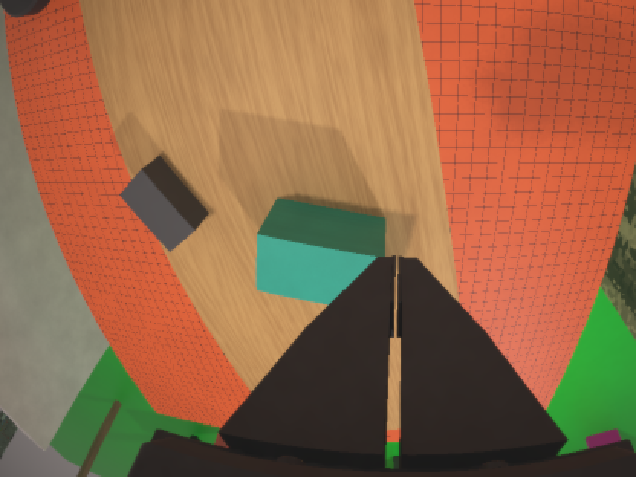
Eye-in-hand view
### Measure the block seen at (315, 249) to the spot at (500, 120), straight line.
A. 15.3 centimetres
B. 29.0 centimetres
C. 8.1 centimetres
D. 54.8 centimetres
A.

### Is the spot at (561, 427) nearer the camera than the spot at (295, 72), or is it the reverse?
A. the spot at (561, 427)
B. the spot at (295, 72)
B.

### Tell me how far into the scene the block seen at (315, 249) sits, measured from the camera.
A. 24.4 centimetres
B. 48.0 centimetres
A.

### Camera distance of the spot at (500, 120)?
A. 16.0 centimetres
B. 22.6 centimetres
B.

### distance from camera to the spot at (43, 286)?
A. 198.7 centimetres
B. 27.3 centimetres
C. 102.6 centimetres
D. 53.0 centimetres
D.

